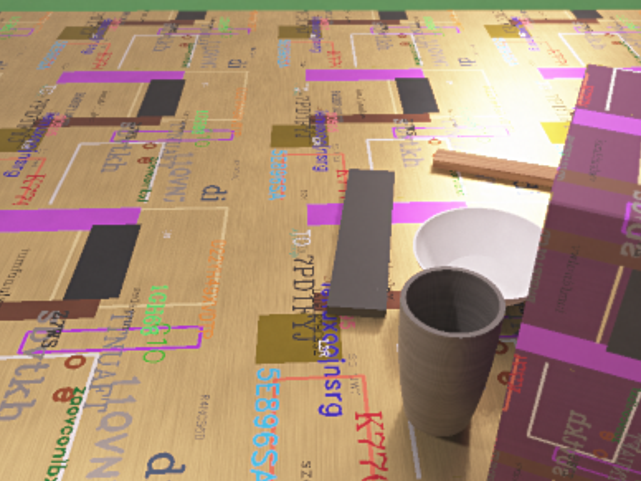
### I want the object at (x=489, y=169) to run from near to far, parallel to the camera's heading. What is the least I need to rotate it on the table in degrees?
71

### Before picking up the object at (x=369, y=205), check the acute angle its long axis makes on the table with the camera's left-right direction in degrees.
83

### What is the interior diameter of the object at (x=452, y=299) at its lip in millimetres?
40

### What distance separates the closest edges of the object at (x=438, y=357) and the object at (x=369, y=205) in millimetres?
48

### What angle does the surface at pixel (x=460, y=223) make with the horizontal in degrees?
54

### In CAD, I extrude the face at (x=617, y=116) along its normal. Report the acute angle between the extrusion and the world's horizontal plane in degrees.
90

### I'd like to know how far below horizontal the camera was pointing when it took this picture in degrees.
38

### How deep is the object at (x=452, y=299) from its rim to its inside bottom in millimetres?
67

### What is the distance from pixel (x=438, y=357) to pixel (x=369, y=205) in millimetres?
194

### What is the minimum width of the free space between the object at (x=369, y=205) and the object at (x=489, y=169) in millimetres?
34

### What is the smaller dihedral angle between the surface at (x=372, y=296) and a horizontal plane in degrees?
0

